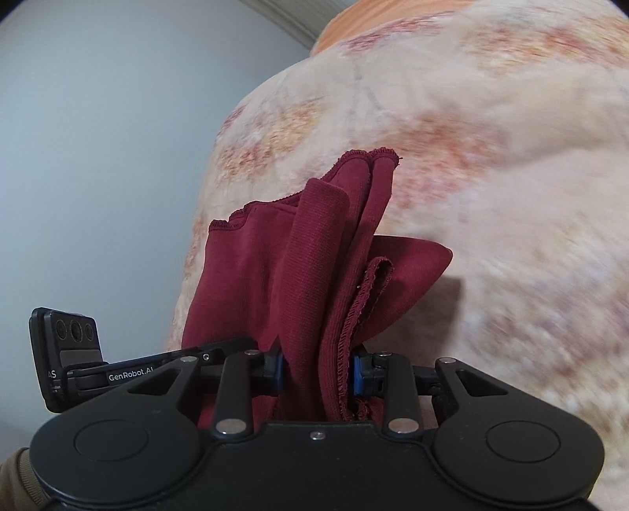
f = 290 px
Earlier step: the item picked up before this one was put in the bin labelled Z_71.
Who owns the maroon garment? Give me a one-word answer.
Unknown
Camera distance of pixel (480, 231)?
22.2 cm
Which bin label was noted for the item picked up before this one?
Z_71
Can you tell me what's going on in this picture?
A black gripper is holding a bunched-up maroon piece of fabric in front of a pale, floral-patterned cloth surface, with a plain wall to the left.
how far apart the plain grey wall seen at (98, 157) and pixel (260, 44)
153.3 cm
